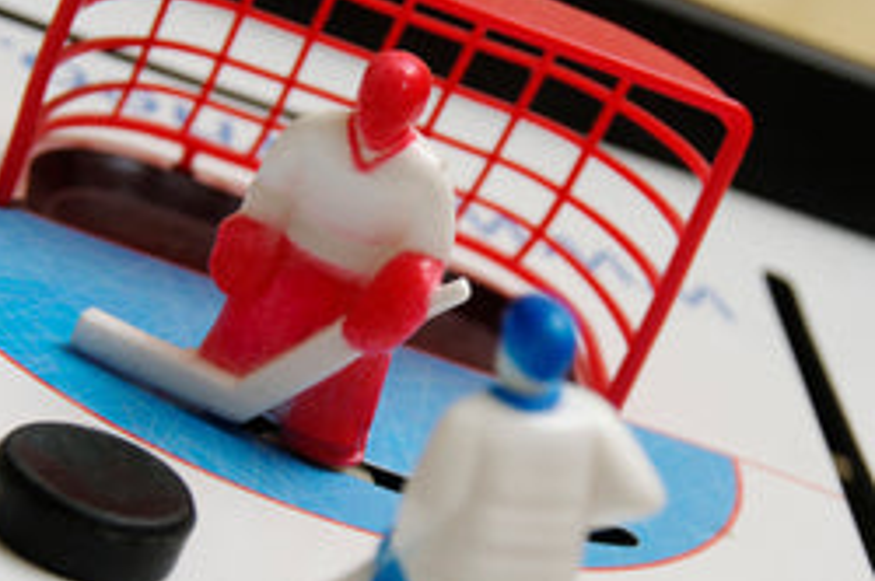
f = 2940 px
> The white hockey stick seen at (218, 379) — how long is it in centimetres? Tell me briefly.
That's around 5.1 centimeters.
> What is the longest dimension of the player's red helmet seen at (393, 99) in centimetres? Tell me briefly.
Approximately 1.2 centimeters.
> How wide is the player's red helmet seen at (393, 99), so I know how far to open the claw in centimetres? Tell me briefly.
Maybe 0.8 centimeters.
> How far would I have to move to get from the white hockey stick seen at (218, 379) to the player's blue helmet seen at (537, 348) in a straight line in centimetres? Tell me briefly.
roughly 9.0 centimeters
